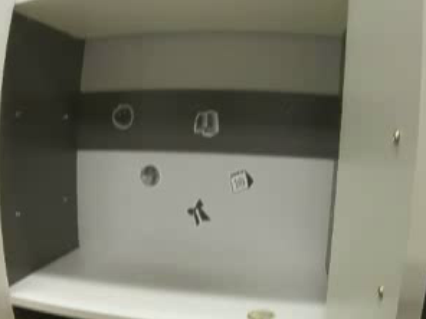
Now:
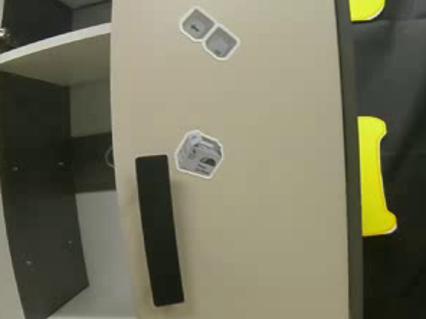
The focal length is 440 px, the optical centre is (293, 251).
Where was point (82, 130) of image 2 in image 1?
[93, 86]
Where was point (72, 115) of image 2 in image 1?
[84, 70]
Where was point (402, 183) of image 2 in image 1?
hidden
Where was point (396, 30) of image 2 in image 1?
out of view
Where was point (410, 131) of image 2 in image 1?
out of view
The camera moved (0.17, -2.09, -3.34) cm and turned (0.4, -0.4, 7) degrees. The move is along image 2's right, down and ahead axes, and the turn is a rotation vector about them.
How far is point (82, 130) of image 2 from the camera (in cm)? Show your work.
Match in image 1: (93, 86)
Lens distortion: too large to triangulate
Depth by eye ≈ 73.6 cm
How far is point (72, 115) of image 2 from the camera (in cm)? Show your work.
Match in image 1: (84, 70)
Lens distortion: too large to triangulate
Depth by eye ≈ 72.5 cm
